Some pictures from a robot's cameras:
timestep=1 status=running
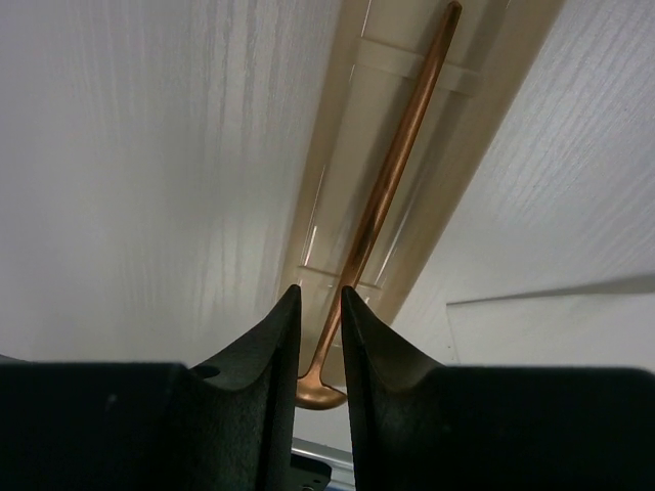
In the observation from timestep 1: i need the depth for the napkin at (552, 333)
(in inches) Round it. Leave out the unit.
7
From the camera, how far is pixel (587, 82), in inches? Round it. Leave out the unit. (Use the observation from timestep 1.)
4
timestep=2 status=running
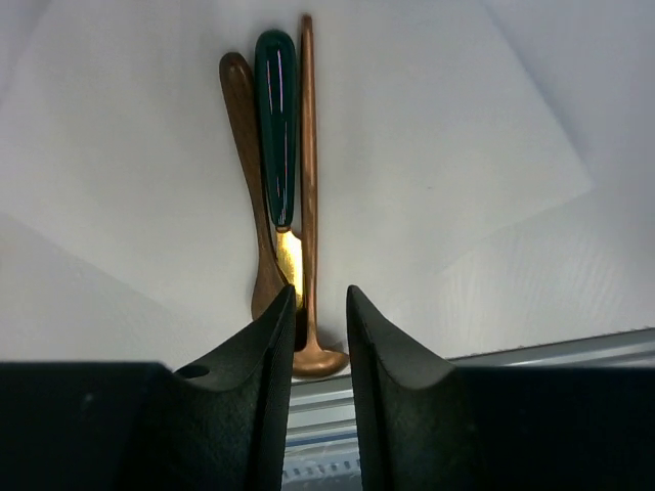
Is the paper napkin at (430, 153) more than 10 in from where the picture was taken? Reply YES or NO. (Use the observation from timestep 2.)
NO
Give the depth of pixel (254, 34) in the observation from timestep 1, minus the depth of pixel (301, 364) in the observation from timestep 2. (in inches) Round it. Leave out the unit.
-5
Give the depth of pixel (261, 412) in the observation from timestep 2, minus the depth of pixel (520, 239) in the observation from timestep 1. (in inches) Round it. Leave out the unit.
-3
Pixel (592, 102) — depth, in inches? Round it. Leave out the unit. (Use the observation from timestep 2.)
7
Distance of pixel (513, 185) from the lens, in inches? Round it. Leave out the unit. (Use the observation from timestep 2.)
8
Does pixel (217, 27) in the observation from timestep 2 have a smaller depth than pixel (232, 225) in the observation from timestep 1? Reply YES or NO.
YES
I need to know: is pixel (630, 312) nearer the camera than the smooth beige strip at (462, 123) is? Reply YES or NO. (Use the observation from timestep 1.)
NO
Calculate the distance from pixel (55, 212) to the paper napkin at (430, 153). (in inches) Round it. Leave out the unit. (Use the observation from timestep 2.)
7
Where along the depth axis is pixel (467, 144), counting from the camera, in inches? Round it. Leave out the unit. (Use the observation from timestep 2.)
7
